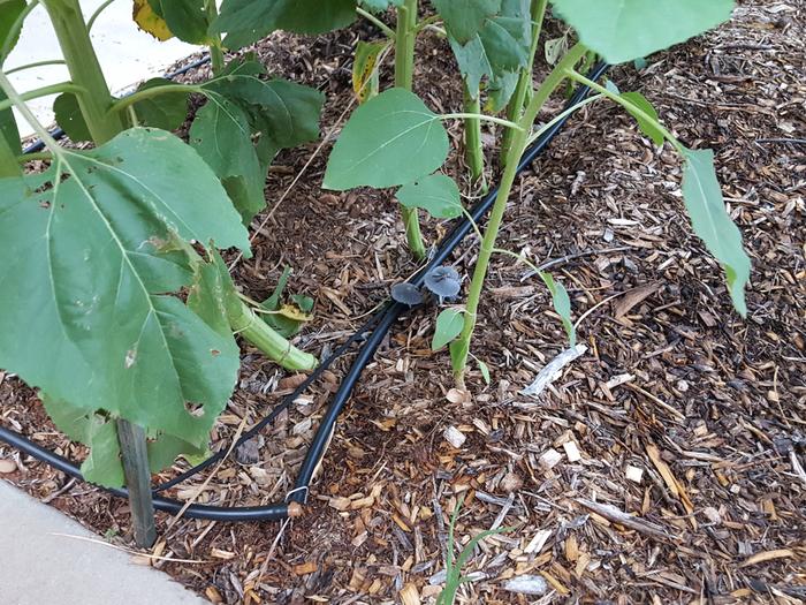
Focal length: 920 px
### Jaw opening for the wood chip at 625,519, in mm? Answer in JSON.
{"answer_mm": 11}

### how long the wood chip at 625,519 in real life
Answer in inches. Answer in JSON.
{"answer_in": 4}

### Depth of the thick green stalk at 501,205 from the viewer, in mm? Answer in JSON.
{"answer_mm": 792}

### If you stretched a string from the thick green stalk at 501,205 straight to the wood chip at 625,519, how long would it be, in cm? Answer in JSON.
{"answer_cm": 33}

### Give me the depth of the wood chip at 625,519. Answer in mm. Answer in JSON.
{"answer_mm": 875}

